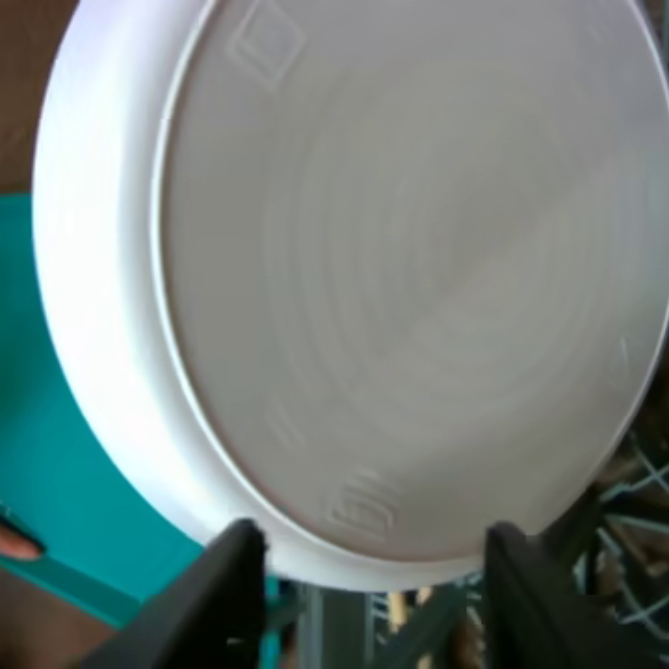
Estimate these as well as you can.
vertical fingertip jog to the white bowl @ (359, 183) in wrist frame:
4.9 cm up
forward gap from the fingertips along the tool axis to the white bowl:
4.7 cm
